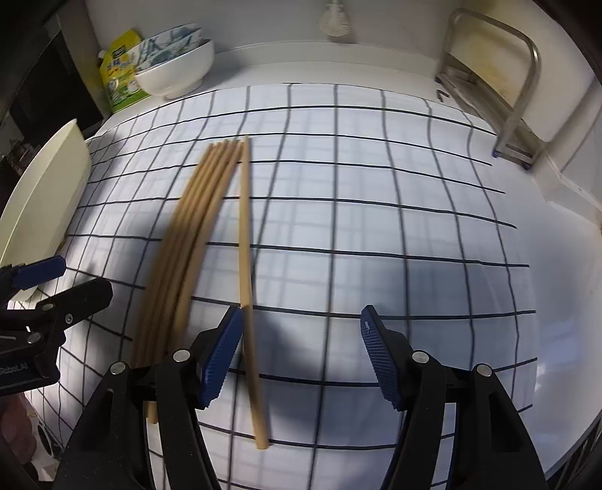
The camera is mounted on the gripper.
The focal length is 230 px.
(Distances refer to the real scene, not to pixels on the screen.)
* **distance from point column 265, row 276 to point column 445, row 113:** 22.7 cm
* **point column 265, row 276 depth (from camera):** 13.8 cm
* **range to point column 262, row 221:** 15.4 cm
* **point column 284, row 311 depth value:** 12.9 cm
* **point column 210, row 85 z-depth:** 27.6 cm
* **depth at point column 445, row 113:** 16.4 cm
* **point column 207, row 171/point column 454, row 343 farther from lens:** point column 207, row 171
